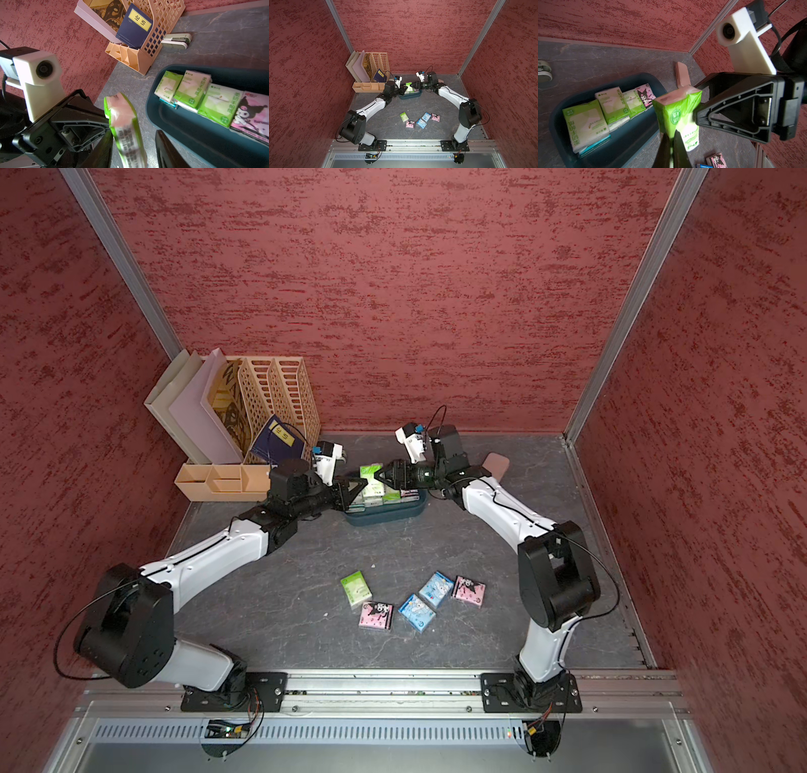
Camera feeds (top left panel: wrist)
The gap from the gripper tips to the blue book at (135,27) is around 39.1cm.
